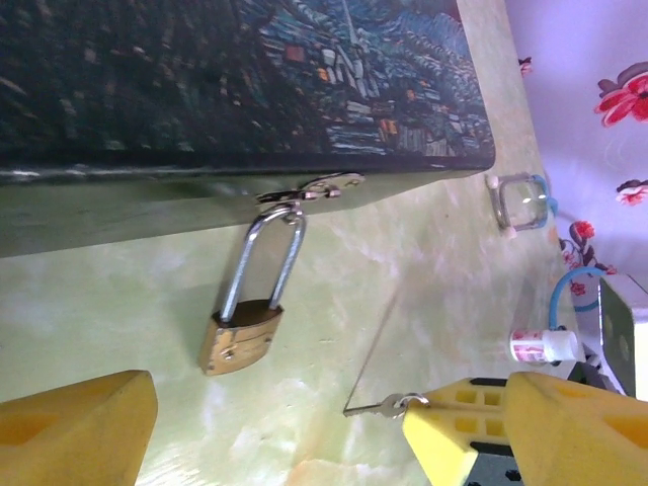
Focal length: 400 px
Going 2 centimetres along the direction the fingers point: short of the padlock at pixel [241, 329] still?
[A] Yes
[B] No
A
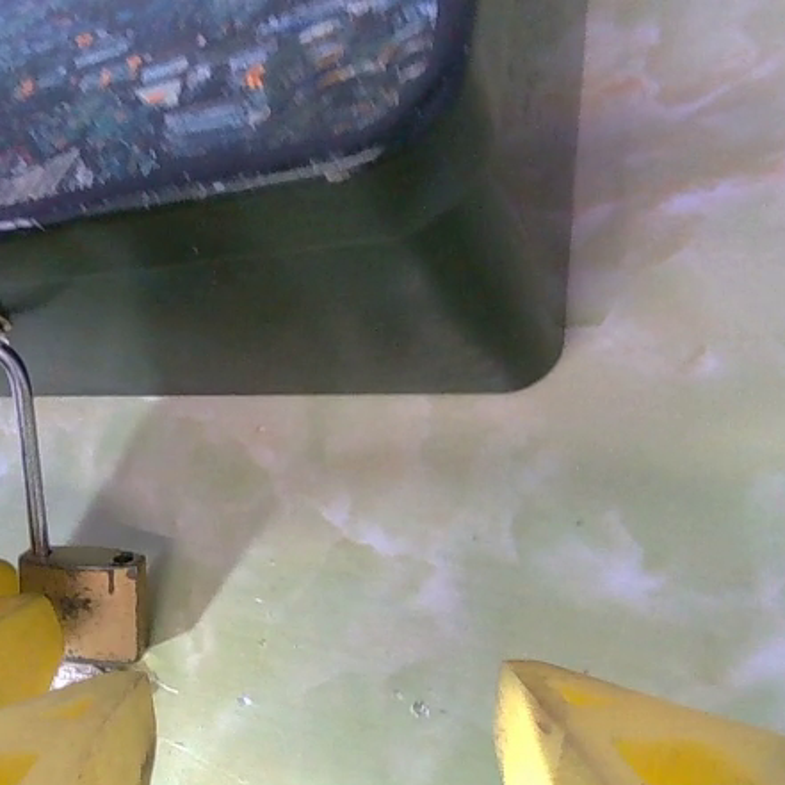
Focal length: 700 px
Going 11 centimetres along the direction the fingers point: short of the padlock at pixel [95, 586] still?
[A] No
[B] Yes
A
